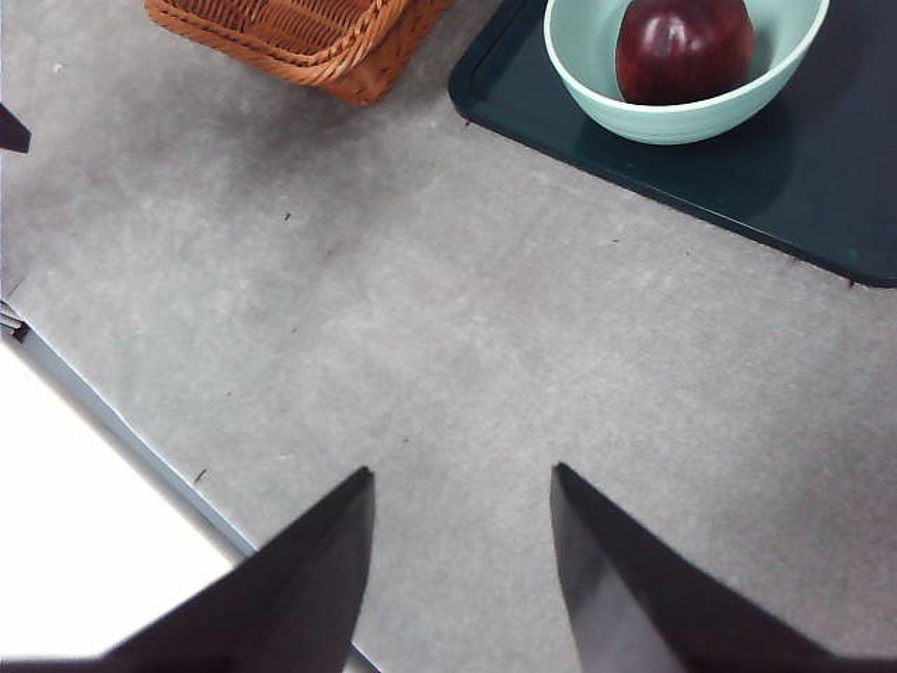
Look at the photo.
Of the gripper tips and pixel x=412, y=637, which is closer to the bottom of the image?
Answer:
Pixel x=412, y=637.
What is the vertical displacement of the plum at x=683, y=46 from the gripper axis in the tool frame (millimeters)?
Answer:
89 mm up.
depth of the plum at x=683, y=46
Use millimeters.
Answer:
276 mm.
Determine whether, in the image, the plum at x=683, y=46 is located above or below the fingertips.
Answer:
Above.
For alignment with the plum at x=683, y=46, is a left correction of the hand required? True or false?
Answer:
False.
